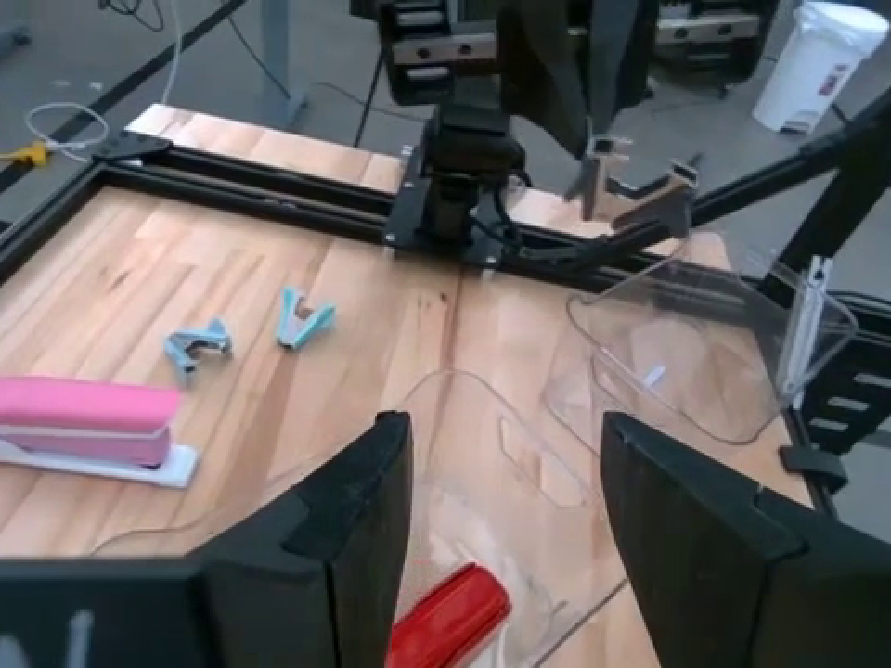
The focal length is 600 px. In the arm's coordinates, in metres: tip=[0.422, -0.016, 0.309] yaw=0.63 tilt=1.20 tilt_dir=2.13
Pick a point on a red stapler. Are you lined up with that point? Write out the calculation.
Red stapler: at (444, 629)
Where the gripper would land if lowered vertically: below the picture
Gap right in the picture ≈ 0.031 m
Gap up in the picture ≈ 0.075 m
Picture right, in the arm's axes = (cos(yaw), sin(yaw)) = (cos(0.63), sin(0.63)) = (0.808, 0.589)
Picture up, in the arm's axes = (-sin(yaw), cos(yaw)) = (-0.589, 0.808)
Move = gap right × picture right + gap up × picture up = 0.031 × (0.808, 0.589) + 0.075 × (-0.589, 0.808) = (-0.019, 0.079) m
New position = tip + move = (0.422, -0.016) + (-0.019, 0.079) = (0.403, 0.063) m
Distance to move = √((-0.019)² + 0.079²) = 0.081 m
Lined up (within 0.02 m)? 0.081 ≥ 0.02, so no
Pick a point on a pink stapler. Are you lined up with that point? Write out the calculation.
Pink stapler: at (65, 425)
Where the gripper would land if lowered vertically: below the picture
Gap right in the picture ≈ -0.211 m
Gap up in the picture ≈ 0.170 m
Picture right, in the arm's axes = (cos(yaw), sin(yaw)) = (cos(0.63), sin(0.63)) = (0.808, 0.589)
Picture up, in the arm's axes = (-sin(yaw), cos(yaw)) = (-0.589, 0.808)
Move = gap right × picture right + gap up × picture up = -0.211 × (0.808, 0.589) + 0.170 × (-0.589, 0.808) = (-0.271, 0.013) m
New position = tip + move = (0.422, -0.016) + (-0.271, 0.013) = (0.151, -0.003) m
Distance to move = √((-0.271)² + 0.013²) = 0.271 m
Lined up (within 0.02 m)? 0.271 ≥ 0.02, so no
